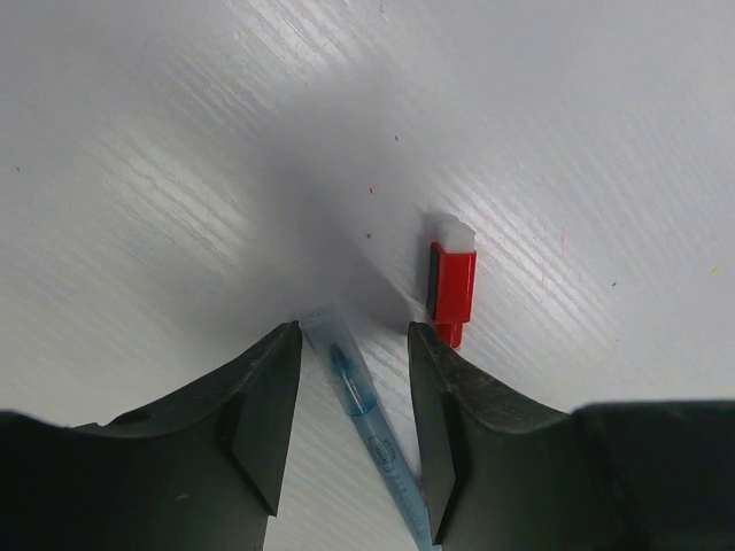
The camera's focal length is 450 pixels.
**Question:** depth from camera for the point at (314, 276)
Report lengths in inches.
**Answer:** 5.6 in

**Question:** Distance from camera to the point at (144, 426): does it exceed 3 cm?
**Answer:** yes

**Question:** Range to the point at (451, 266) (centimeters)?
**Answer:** 13.4 cm

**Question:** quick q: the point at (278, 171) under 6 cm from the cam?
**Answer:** no

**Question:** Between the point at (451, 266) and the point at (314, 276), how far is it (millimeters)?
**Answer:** 43 mm

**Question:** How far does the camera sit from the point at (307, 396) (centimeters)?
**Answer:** 15.8 cm

